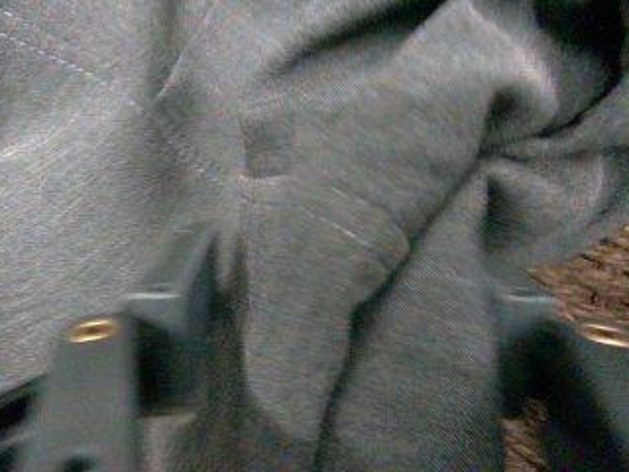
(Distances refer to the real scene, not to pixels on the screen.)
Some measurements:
Any idea how far point (559, 323) is from point (415, 256)? Tell me briefly.

The 3D distance between point (559, 323) and point (415, 256) comes to 26 millimetres.

how much further is point (73, 191) than point (466, 354) from the cam
Tell me briefly.

The range offset of point (73, 191) beyond point (466, 354) is 28 millimetres.

How far does point (559, 193) sit from point (622, 246)? Tell me briefly.

The distance of point (622, 246) from point (559, 193) is about 78 millimetres.

How far away from the viewer does point (352, 358) sit? Tell me briefly.

The photo places point (352, 358) at a depth of 83 millimetres.

From where the camera sits, does point (559, 323) lie nearer than point (622, 246)?

yes

I'd like the distance from the camera to point (415, 256). Tell me briefly.

The distance between the lens and point (415, 256) is 82 millimetres.

Please tell me the depth of point (559, 193) as seen from the camera. Use a full sentence.

From where the picture was taken, point (559, 193) is about 88 millimetres away.

